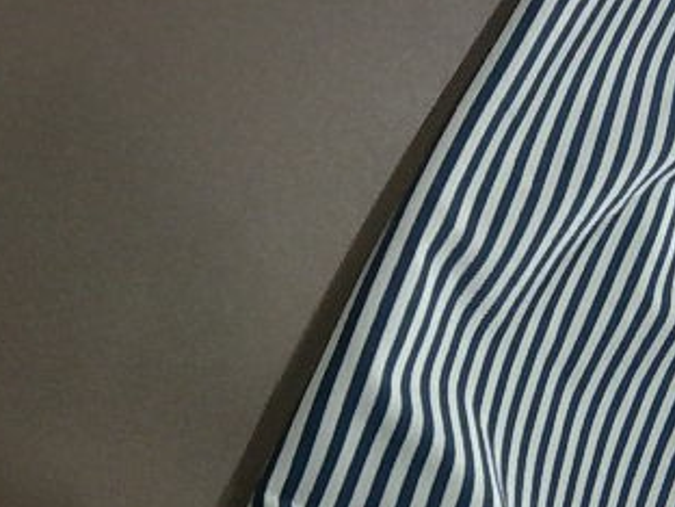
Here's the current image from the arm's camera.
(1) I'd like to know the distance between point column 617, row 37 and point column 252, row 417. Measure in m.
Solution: about 0.148 m
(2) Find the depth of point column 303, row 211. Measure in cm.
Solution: about 22.4 cm
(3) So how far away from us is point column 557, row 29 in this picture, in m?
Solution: about 0.264 m
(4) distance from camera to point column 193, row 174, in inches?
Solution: about 8.3 in
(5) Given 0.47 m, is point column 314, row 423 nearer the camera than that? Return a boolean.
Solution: true
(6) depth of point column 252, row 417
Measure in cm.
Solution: about 21.2 cm
